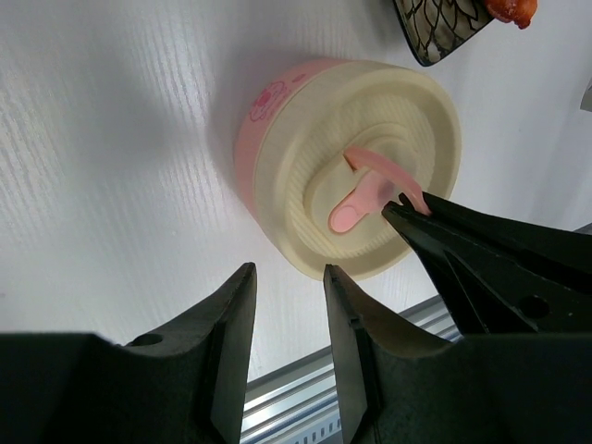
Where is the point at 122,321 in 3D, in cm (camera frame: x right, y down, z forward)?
(-11.0, 6.0, 22.4)

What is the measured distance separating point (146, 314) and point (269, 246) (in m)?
0.091

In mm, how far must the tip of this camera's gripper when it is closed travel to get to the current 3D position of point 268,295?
130

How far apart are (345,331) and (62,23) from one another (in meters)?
0.165

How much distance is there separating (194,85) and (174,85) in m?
0.010

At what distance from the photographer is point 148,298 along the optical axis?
0.226 m

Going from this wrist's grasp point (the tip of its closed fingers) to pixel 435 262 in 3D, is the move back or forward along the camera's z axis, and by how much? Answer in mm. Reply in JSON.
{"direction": "forward", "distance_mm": 28}

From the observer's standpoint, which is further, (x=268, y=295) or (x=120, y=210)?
(x=268, y=295)

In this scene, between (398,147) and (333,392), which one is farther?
(333,392)

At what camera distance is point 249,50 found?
7.35 inches

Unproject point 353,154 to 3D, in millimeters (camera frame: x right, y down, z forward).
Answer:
(26, -33, 167)

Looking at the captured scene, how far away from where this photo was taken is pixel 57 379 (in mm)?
31

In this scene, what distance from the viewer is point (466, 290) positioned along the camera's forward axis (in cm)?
15.6

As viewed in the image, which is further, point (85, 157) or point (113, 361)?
point (85, 157)

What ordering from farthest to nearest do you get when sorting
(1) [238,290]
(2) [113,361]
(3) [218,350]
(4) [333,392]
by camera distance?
(4) [333,392] > (1) [238,290] > (3) [218,350] > (2) [113,361]

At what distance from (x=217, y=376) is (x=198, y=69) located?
0.156 meters

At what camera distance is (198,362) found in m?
0.060

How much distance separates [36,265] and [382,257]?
18.7 centimetres

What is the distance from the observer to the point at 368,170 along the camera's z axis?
0.175m

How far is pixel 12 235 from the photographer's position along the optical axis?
0.571 feet

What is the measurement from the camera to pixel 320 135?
0.522 ft

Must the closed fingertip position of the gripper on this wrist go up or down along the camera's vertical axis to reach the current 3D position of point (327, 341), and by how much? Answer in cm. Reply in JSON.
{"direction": "down", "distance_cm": 9.0}

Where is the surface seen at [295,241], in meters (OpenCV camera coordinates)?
(-0.001, 0.008, 0.178)

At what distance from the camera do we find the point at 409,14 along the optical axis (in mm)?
196

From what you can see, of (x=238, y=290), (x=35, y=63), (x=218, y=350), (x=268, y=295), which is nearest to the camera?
(x=218, y=350)

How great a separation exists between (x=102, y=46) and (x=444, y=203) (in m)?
0.168

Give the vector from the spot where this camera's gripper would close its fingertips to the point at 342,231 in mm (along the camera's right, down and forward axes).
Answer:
(25, -16, 38)
